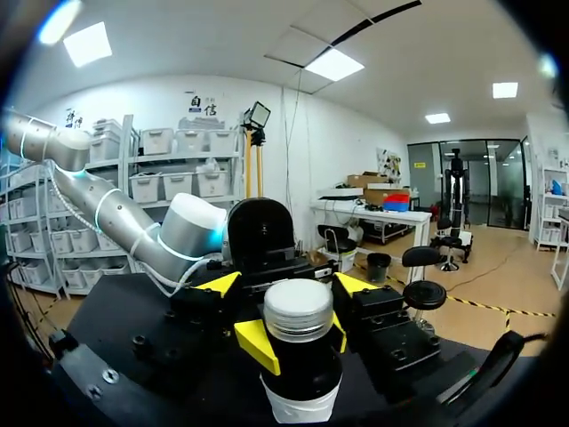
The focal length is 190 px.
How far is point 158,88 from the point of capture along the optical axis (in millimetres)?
1513

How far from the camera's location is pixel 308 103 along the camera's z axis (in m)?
2.63

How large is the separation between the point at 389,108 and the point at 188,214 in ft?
13.08

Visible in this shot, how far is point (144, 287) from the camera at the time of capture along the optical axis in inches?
15.19

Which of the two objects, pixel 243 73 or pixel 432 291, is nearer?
pixel 432 291

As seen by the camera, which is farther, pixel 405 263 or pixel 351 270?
pixel 351 270

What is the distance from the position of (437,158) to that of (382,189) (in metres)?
2.95

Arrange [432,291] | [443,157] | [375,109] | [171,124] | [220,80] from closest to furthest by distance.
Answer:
[432,291] < [171,124] < [220,80] < [375,109] < [443,157]

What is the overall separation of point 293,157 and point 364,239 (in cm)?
190.0

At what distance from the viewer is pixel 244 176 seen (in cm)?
173.0

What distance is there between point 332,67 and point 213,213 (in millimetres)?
2403

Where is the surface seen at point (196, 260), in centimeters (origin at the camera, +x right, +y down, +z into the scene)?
(-15.6, 8.2, 27.9)

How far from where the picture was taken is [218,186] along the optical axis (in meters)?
1.62

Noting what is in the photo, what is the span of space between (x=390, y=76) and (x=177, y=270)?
3.02 metres

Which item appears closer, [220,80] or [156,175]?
[156,175]

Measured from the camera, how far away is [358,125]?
128.02 inches

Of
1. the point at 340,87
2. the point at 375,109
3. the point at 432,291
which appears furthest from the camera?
the point at 375,109

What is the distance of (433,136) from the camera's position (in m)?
3.70

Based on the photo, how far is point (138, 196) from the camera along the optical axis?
1173 millimetres

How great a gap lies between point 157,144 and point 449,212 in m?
3.67

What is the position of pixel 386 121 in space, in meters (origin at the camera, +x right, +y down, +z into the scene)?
(2.261, -2.089, 3.580)

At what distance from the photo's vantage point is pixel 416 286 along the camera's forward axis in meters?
0.94

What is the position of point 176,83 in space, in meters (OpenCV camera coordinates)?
(-1.417, -1.610, 1.624)
